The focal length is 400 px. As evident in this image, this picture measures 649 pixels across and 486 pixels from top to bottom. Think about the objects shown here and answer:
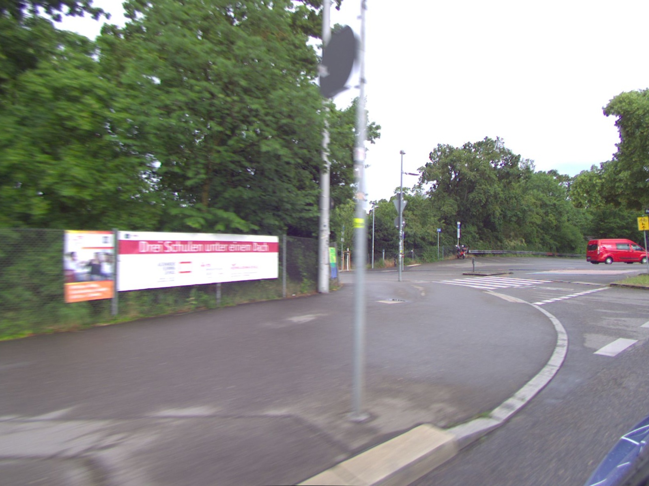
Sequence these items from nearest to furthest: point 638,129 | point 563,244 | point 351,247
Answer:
point 638,129 < point 351,247 < point 563,244

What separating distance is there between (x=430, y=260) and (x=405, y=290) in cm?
2719

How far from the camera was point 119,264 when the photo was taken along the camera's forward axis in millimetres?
6900

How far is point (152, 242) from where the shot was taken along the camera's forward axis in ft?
24.1

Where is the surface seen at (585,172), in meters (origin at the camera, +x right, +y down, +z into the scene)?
(14.47, -3.78, 22.83)

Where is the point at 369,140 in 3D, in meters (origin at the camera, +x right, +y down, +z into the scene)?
(0.35, -0.78, 3.16)

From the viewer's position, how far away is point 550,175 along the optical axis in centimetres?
7824

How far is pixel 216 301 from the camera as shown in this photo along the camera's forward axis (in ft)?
28.4

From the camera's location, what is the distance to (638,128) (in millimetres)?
20979

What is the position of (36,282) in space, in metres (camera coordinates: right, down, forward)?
(-4.92, 0.65, 6.71)

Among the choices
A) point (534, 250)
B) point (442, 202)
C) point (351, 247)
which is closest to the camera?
point (351, 247)

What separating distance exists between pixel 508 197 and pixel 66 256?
4929 cm

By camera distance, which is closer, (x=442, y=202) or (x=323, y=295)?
(x=323, y=295)

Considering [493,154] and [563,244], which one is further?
[563,244]

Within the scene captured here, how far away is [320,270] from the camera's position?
11665mm

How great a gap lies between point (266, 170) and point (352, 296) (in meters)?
3.95

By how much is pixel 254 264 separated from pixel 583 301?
8.80 meters

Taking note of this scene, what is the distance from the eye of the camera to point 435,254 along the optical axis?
3995cm

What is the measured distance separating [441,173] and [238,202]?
1458 inches

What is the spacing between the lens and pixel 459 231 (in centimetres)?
4176

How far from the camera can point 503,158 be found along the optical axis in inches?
1704

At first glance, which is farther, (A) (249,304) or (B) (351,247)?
(B) (351,247)

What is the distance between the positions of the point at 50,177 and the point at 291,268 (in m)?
8.70
